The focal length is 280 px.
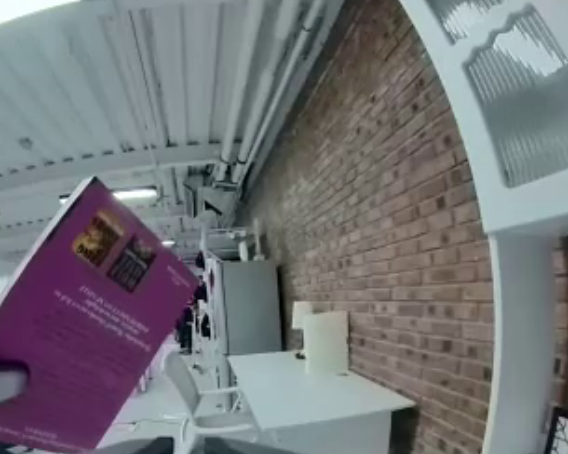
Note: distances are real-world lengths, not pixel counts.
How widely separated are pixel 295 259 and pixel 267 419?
1.50 meters

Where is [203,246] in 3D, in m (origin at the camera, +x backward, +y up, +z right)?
(-2.969, -0.191, -0.845)

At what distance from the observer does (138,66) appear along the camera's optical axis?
188.7cm

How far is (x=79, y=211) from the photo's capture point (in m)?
0.19

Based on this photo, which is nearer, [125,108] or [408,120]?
[408,120]

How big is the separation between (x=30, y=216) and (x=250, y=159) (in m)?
3.51

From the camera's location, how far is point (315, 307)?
6.287 ft

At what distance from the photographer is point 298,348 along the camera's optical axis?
2153mm

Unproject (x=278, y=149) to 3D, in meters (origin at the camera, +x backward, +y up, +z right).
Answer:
(-2.581, 0.674, -0.035)

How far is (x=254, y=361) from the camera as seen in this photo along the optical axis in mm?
1697

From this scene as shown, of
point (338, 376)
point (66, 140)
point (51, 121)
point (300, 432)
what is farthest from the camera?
point (66, 140)

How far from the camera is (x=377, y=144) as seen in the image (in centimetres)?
130.4

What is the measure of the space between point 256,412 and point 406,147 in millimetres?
1148

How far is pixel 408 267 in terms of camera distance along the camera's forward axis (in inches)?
44.24

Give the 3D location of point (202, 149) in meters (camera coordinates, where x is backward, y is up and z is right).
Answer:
(-3.165, 0.898, -0.877)

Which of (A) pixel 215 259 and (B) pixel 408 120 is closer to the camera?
(B) pixel 408 120

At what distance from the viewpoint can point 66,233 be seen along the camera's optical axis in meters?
0.18

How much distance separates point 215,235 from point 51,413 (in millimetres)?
2861

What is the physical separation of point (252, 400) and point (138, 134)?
9.021 feet

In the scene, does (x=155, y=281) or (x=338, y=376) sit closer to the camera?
(x=155, y=281)

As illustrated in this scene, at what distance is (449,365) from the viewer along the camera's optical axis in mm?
876

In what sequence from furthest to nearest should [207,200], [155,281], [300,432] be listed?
[207,200]
[300,432]
[155,281]

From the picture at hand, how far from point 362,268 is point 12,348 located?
4.679 feet
